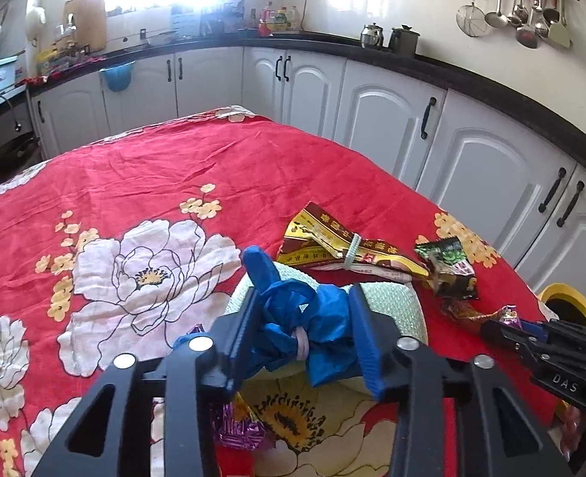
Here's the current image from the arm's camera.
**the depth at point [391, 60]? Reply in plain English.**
The distance between the lens and point [391, 60] is 58.9 centimeters.

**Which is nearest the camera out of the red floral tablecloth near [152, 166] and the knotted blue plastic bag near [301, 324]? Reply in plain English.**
For the red floral tablecloth near [152, 166] versus the knotted blue plastic bag near [301, 324], closer to the camera is the knotted blue plastic bag.

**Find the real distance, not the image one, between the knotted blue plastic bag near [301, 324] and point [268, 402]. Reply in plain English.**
Measured point to point, the knotted blue plastic bag near [301, 324] and point [268, 402] are 6.2 centimeters apart.

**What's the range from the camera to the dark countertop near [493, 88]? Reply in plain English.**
The range from the camera to the dark countertop near [493, 88] is 39.2 centimeters.

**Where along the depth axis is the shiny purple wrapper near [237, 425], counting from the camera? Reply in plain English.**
The shiny purple wrapper near [237, 425] appears at a camera distance of 9.8 centimeters.

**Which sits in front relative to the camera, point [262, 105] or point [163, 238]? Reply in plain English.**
Of the two, point [262, 105] and point [163, 238], the one nearest the camera is point [163, 238].

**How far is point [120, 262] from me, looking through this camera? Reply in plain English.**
By my estimate, point [120, 262] is 18.6 centimeters from the camera.

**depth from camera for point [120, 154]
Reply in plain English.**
The range from the camera to point [120, 154] is 33.2 centimeters.

